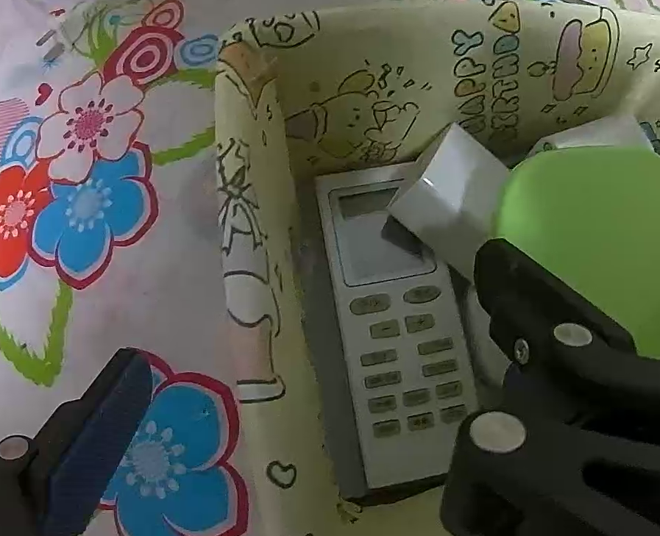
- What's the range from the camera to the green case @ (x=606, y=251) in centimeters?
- That's 11.2 centimeters.
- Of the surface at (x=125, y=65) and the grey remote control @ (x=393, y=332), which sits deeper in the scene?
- The surface at (x=125, y=65) lies farther out.
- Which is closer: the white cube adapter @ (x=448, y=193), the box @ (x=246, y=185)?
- Going with the box.
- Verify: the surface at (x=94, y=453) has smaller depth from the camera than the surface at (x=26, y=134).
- Yes
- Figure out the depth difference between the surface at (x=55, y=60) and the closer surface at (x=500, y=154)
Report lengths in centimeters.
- That's about 4.7 centimeters.
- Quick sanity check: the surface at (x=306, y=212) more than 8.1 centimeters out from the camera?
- Yes
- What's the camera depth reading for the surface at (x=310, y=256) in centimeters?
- 17.5 centimeters or so.
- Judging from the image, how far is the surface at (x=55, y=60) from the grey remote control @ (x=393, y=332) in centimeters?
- Estimated: 26.7 centimeters.
